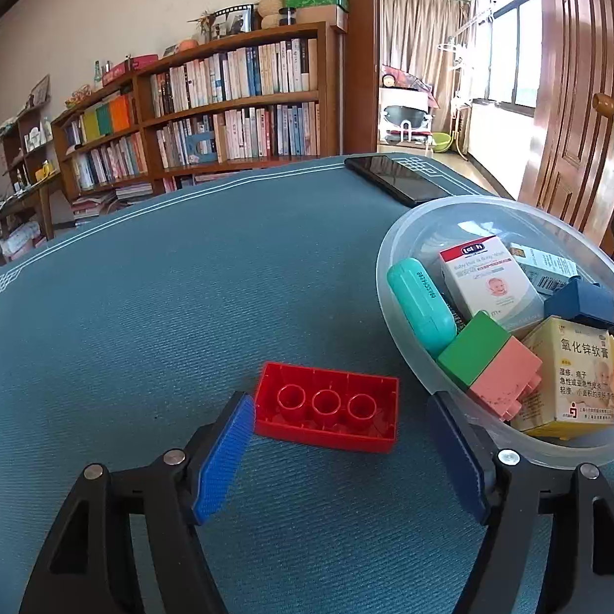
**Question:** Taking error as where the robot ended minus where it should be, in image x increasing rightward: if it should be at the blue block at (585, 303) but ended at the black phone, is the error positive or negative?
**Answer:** Negative.

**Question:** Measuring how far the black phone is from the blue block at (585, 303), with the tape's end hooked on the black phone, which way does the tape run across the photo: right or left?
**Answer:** Right.

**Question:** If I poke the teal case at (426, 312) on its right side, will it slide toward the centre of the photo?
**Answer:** Yes.

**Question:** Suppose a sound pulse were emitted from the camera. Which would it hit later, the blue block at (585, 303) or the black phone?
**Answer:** The black phone.

